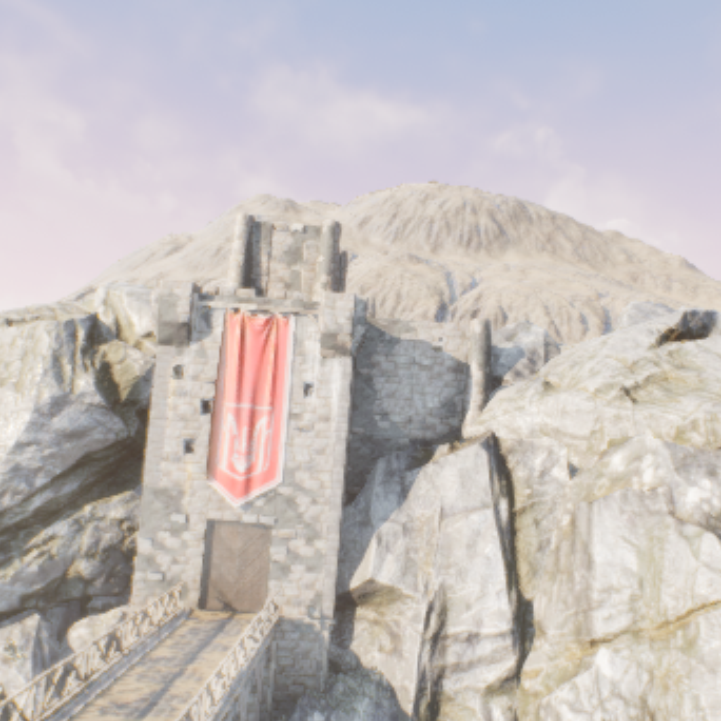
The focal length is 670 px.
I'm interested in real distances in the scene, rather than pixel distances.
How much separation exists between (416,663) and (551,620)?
588 cm

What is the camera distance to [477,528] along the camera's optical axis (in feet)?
95.9

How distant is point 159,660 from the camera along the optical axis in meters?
23.5

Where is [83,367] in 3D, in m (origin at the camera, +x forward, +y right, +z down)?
(33.48, -13.20, 0.42)

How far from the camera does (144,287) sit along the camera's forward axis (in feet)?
135

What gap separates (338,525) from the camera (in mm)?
30578

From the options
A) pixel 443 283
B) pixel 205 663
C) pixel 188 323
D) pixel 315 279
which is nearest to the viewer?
pixel 205 663

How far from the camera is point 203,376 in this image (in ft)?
104

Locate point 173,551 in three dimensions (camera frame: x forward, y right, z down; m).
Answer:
(30.83, -8.29, 8.63)

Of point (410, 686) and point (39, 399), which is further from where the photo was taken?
point (39, 399)

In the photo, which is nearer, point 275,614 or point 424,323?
point 275,614

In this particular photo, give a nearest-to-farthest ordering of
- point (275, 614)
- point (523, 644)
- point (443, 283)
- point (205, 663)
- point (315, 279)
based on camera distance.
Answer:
point (205, 663)
point (523, 644)
point (275, 614)
point (315, 279)
point (443, 283)

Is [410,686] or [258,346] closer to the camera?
[410,686]

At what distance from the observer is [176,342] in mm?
31928

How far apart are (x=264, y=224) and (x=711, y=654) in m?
29.3

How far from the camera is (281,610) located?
30288 mm

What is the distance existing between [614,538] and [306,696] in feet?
49.5

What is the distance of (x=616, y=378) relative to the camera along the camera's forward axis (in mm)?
29920

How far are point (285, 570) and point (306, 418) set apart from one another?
688cm

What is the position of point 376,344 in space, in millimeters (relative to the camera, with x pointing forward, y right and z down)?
(34587, 897, -752)

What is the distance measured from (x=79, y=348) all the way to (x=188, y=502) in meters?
9.61

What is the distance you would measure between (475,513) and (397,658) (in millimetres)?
6945

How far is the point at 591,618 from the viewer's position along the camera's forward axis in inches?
912
